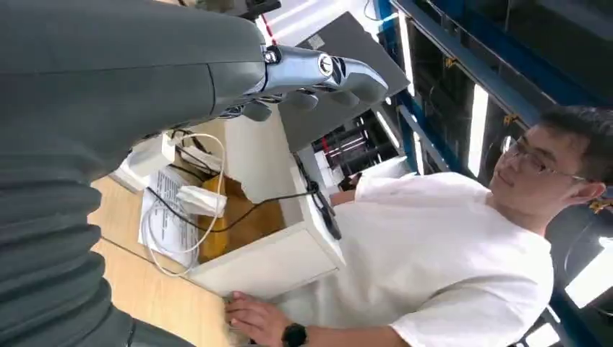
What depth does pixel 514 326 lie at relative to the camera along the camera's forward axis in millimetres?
545

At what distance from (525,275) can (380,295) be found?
276 mm

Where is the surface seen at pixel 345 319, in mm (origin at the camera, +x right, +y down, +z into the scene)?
(74, 319, 684)

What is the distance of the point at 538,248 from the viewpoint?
0.612m

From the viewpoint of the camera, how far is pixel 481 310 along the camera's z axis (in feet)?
1.821

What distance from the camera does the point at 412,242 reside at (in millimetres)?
668

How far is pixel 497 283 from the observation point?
577 mm

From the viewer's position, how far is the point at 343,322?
0.689 meters

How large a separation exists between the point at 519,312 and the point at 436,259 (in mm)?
162

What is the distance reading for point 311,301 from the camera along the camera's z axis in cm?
71.1

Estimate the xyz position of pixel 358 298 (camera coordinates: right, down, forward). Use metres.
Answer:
(0.101, 0.268, 0.674)

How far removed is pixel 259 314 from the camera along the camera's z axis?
1.931 ft

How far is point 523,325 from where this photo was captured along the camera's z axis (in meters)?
0.548

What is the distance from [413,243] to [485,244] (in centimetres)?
13.9

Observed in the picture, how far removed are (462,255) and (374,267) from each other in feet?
0.592

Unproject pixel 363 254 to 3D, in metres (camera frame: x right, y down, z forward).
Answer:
(0.117, 0.179, 0.696)
